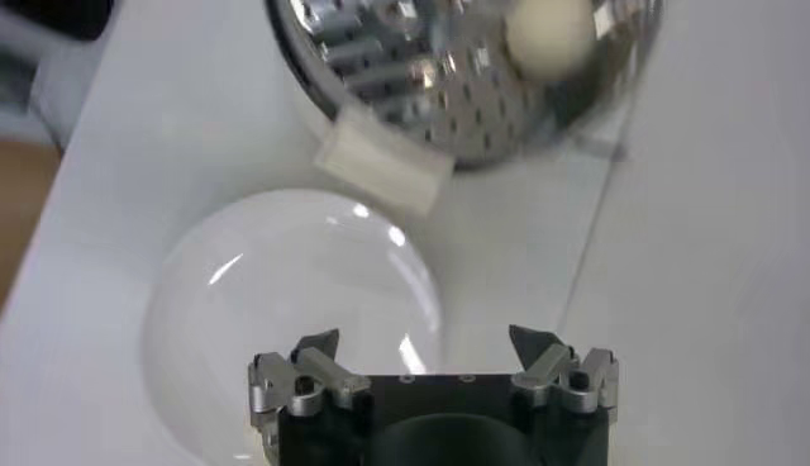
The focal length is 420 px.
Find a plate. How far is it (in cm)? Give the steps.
Location: (253, 304)
Edge pixels: (147, 378), (411, 245)
Apparent span = √((411 − 147)² + (378 − 245)²) = 296 px
Real span ≈ 30.2 cm
Depth = focal length × real span ÷ apparent span = 420 × 30.2 ÷ 296 = 42.9 cm
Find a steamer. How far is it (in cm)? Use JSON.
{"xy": [405, 75], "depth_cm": 33.6}
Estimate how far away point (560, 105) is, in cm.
34.9
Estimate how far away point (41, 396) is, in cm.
40.2
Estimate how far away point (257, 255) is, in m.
0.442
